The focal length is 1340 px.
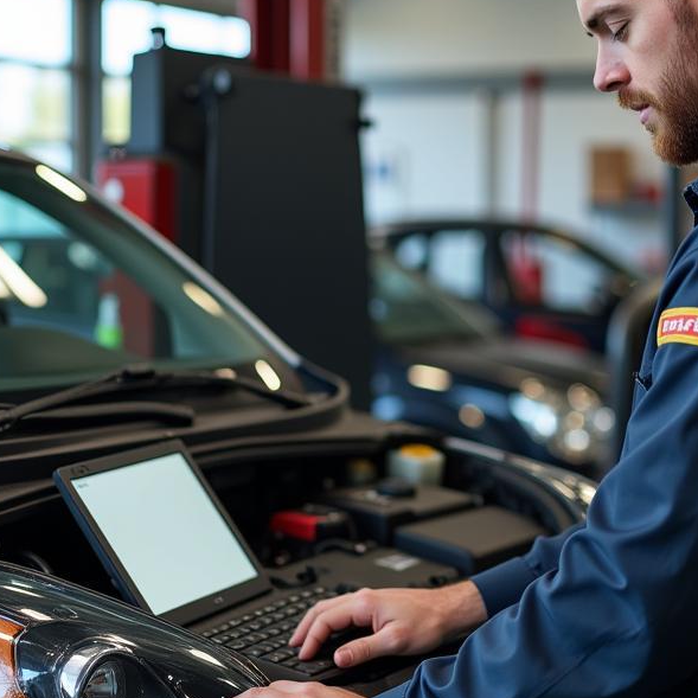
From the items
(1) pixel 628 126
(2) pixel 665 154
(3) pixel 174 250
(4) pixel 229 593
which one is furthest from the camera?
(1) pixel 628 126

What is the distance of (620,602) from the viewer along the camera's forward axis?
118 cm

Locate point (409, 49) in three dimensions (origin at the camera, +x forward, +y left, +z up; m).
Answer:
(15.48, -0.70, 3.45)

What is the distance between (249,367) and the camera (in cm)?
262

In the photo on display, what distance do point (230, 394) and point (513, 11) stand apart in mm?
12879

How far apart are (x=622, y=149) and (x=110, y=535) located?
41.5 feet

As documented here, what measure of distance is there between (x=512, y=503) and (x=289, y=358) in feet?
1.85

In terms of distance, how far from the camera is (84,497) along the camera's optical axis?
187 cm

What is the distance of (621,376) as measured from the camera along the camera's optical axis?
3.37 m

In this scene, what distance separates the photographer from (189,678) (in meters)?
1.54

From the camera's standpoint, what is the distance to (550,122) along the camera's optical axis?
1455cm

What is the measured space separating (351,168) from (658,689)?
3351mm

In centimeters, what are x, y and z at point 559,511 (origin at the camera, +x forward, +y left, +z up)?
(230, -37, -28)

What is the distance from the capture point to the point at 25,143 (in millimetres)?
13502

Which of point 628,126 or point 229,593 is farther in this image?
point 628,126

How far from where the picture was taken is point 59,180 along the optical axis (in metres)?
2.83

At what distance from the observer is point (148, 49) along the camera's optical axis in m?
4.08

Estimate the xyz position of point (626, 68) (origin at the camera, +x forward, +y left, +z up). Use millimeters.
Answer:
(1349, -281, 284)

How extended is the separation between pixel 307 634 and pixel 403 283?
14.5 ft

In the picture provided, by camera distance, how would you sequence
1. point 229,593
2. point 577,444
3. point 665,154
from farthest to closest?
point 577,444
point 229,593
point 665,154

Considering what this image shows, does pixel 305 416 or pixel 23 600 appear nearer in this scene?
pixel 23 600

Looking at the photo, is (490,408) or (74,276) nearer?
(74,276)

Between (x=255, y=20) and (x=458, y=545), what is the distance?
364 centimetres
